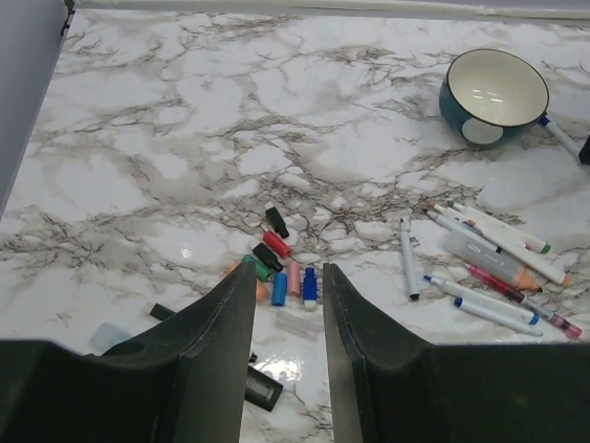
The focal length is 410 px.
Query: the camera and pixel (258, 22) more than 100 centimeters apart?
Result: Nope
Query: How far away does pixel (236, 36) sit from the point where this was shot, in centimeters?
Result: 55.5 centimeters from the camera.
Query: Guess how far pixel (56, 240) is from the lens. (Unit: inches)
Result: It's roughly 16.3 inches from the lens.
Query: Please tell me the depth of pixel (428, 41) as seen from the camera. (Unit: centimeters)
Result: Its depth is about 56.1 centimeters.
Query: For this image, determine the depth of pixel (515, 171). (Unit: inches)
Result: Close to 18.3 inches.
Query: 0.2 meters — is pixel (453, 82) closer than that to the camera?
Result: Nope
